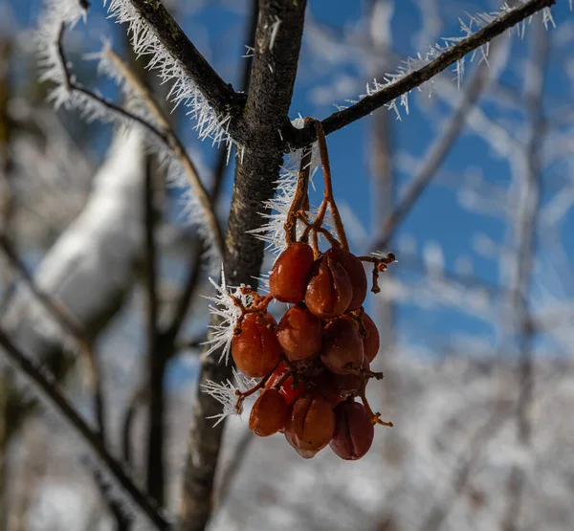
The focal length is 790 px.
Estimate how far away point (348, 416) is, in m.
0.151
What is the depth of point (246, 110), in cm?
14.2
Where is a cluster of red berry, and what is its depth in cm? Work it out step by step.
Pixel: (312, 352)
Edge pixels: (306, 243), (312, 455)
Span in the image = √((312 − 306)² + (455 − 243)²) = 212 px
True span ≈ 4.0 cm
Depth = focal length × true span / span in the image = 790 × 4.0 / 212 = 14.9 cm
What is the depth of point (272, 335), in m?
0.149
